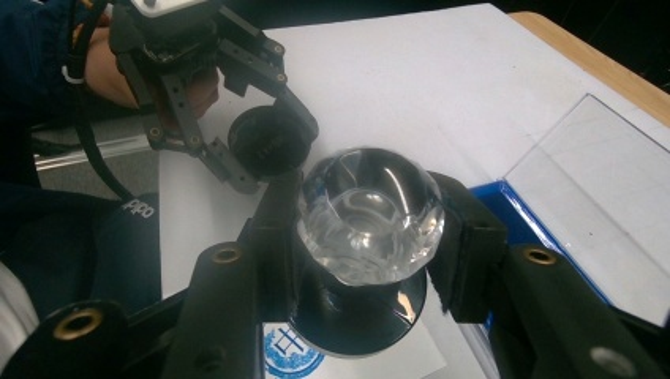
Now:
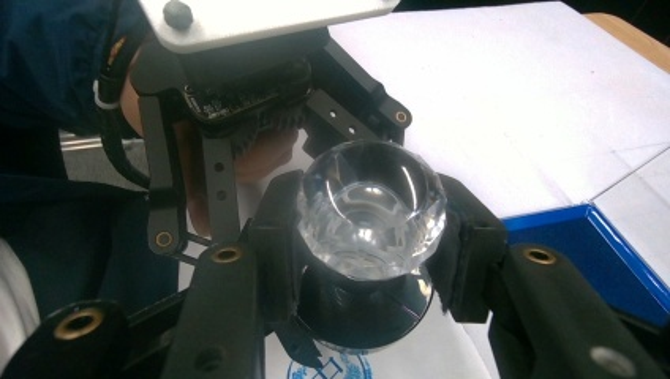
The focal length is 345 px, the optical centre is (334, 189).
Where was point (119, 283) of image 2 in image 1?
[108, 284]
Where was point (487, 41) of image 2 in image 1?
[425, 44]
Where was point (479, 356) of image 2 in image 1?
hidden
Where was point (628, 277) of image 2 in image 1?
[529, 236]
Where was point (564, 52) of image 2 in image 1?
[492, 50]
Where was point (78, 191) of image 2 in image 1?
[61, 207]
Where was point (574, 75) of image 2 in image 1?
[499, 70]
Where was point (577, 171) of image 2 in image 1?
[498, 154]
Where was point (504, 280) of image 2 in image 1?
on the gripper
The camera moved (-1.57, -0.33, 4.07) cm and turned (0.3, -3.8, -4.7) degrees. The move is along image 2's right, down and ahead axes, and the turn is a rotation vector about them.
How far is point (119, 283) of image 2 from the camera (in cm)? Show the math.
In image 1: (108, 284)
Lens distortion: small
Corrected for the turn = (108, 284) rotated by (-0.3, 3.8, 4.7) degrees = (132, 265)
Disparity in y = 265 - 283 = -18 px
Pixels from centre = 265 - 189 = 76 px
Depth = (focal length × move down - pixels from centre × move ahead) / disparity = (345 × (-0.33) - 76 × 4.07) / (-18) = (-113.85 - 309.32) / (-18) = -423.17 / (-18) = 23.5 cm
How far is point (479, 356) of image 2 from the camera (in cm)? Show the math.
In image 1: hidden, so can't triangulate
Depth by eye ≈ 18.0 cm
